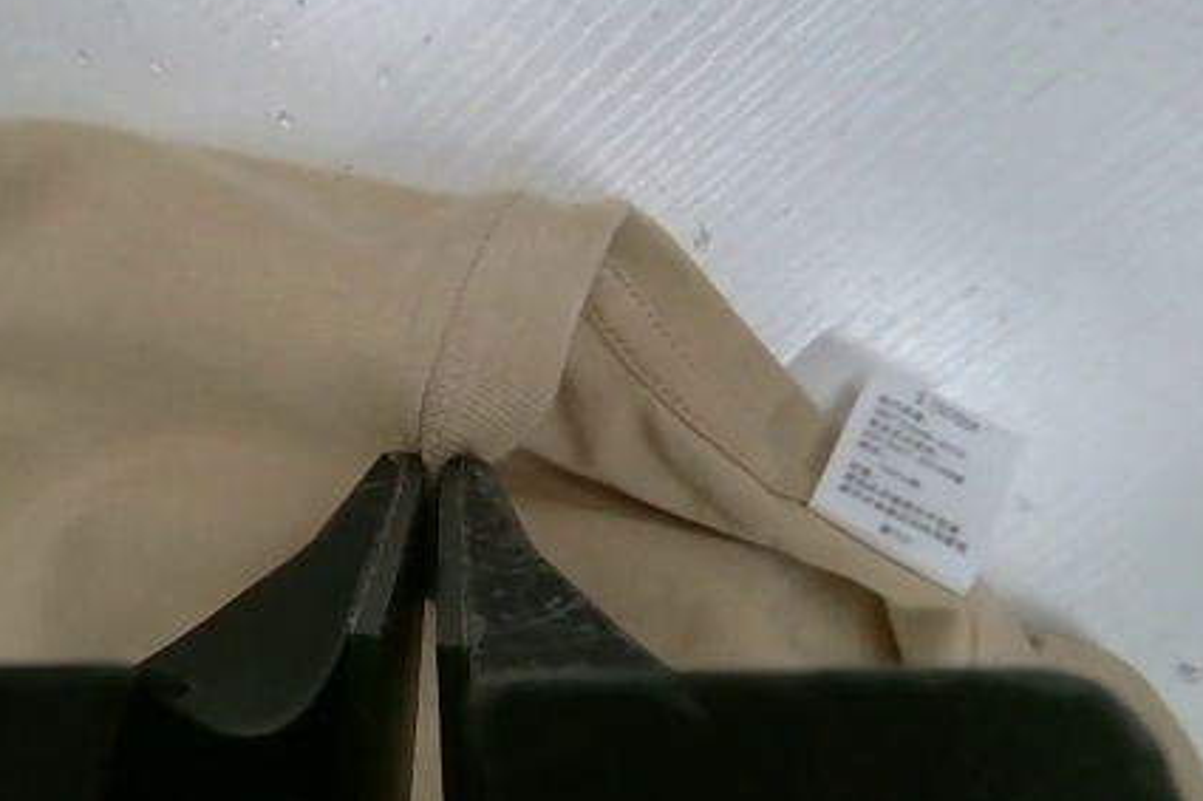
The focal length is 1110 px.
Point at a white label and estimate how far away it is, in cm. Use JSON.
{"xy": [915, 474], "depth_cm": 19.9}
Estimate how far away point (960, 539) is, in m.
0.20
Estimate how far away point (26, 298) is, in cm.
18.4
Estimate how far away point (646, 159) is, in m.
0.21
